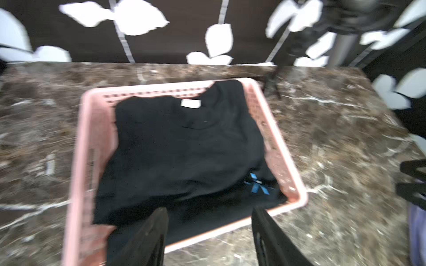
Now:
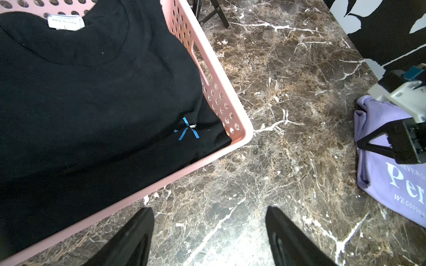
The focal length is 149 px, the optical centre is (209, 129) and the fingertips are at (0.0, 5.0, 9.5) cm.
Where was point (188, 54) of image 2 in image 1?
[258, 129]
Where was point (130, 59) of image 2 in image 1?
[221, 127]
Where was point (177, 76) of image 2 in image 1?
[249, 142]
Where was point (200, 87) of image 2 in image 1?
[264, 151]
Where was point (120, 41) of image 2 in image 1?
[217, 116]
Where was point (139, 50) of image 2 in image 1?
[227, 123]
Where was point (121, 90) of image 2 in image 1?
[213, 147]
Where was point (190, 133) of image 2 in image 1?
[260, 188]
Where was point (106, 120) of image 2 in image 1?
[203, 166]
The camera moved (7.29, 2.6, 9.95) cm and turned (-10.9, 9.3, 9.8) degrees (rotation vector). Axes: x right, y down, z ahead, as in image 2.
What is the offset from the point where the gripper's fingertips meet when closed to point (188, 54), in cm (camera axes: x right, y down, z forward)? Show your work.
In image 1: (258, 129)
Lens distortion: small
Corrected for the turn = (258, 129) rotated by (10.9, -9.3, -9.8) degrees = (230, 95)
Shift in x = 230 - 188 = 42 px
Pixels from centre = 230 - 209 = 21 px
Depth = (focal length · move right - pixels from centre · move ahead) / shift = (149 · 7.29 - 21 · 9.95) / 42 = (1086.21 - 208.95) / 42 = 877.26 / 42 = 20.9 cm
Right of the camera ≈ -3.0 cm
Down from the camera ≈ -9.9 cm
Offset = (right, down, depth) - fingertips = (-3.0, -9.9, 20.9) - (0.0, 5.0, 9.5) = (-3.0, -14.9, 11.4) cm
Would closing now pinch that exact spot? no
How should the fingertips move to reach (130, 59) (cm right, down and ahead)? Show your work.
In image 1: (221, 127)
Lens distortion: small
Corrected for the turn = (221, 127) rotated by (10.9, -9.3, -9.8) degrees = (194, 98)
Shift in x = 194 - 130 = 64 px
Pixels from centre = 194 - 209 = -15 px
Depth = (focal length · move right - pixels from centre · move ahead) / shift = (149 · 7.29 - (-15) · 9.95) / 64 = (1086.21 - (-149.25)) / 64 = 1235.46 / 64 = 19.3 cm
Right of the camera ≈ -10.3 cm
Down from the camera ≈ -8.5 cm
Offset = (right, down, depth) - fingertips = (-10.3, -8.5, 19.3) - (0.0, 5.0, 9.5) = (-10.3, -13.5, 9.8) cm
Would closing now pinch that exact spot? no
